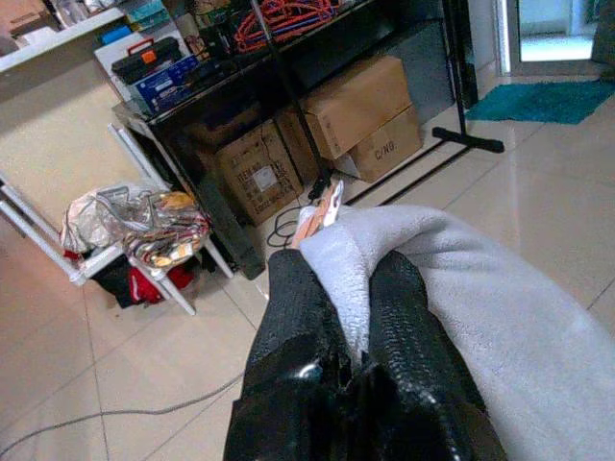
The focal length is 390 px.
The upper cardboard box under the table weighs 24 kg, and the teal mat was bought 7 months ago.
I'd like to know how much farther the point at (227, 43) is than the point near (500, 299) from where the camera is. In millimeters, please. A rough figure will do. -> 1310 mm
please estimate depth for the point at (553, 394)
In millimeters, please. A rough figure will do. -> 88 mm
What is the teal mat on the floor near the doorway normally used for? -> Wiping feet
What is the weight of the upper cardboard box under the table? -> 24 kg
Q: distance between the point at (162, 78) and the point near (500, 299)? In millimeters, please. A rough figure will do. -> 1591 mm
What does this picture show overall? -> A black gripper holds a light grey cloth above a tiled floor in a cluttered room with a dark table, cardboard boxes and a white chair or stool piled with bags.
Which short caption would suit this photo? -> A robot gripper grasps a pale cloth in a cluttered workspace.
